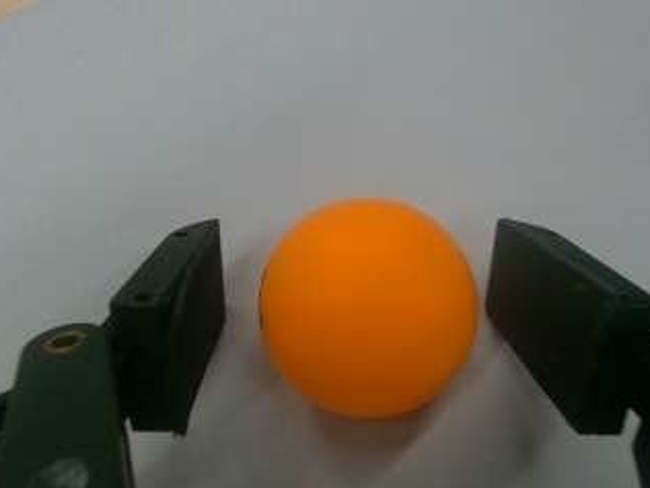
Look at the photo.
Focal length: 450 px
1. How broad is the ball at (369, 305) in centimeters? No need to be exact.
I'd put it at 4 cm.
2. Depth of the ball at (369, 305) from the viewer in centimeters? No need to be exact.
7 cm from the camera.
